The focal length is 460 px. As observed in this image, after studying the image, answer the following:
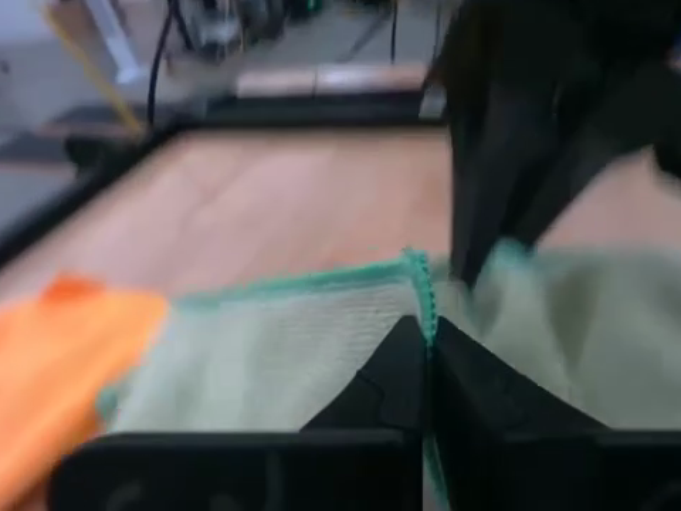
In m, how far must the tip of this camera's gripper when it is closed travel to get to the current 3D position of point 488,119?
0.065

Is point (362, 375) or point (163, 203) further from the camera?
point (163, 203)

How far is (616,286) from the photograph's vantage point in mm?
159

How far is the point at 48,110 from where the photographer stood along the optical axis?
3.819 metres

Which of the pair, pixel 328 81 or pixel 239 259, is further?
pixel 328 81

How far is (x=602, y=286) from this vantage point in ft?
0.536

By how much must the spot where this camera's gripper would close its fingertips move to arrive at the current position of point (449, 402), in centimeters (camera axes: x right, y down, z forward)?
(-0.1, 0.6, -2.8)

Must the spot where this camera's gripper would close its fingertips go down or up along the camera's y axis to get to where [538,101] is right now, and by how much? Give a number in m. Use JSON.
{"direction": "up", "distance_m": 0.063}

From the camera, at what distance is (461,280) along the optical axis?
0.137 m

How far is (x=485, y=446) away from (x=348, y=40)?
4125mm

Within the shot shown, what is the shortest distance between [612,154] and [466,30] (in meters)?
0.057

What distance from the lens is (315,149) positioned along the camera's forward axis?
43.3 centimetres

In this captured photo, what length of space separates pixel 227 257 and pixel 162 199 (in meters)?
0.128

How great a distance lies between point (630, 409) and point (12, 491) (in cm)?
24.3

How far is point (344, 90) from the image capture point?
50.8 cm

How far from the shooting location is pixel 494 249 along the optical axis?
0.137 meters

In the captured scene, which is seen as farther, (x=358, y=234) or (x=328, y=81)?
(x=328, y=81)

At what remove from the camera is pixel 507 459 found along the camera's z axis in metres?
0.053

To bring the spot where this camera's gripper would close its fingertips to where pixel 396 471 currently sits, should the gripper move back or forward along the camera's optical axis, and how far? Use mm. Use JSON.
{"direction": "back", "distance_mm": 73}

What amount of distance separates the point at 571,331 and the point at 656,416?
0.131 feet

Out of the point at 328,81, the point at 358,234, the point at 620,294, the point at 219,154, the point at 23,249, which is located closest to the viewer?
the point at 620,294

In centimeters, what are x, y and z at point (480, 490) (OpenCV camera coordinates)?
(2.0, 3.4, 6.4)

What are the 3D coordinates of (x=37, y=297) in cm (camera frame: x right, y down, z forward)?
(-17.5, 2.4, 28.1)

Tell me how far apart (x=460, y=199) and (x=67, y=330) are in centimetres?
21.9

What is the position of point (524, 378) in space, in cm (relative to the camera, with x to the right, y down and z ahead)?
(2.9, 2.0, 7.1)

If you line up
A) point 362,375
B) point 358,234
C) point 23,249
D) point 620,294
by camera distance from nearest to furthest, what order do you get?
point 362,375, point 620,294, point 358,234, point 23,249

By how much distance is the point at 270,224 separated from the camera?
349 mm
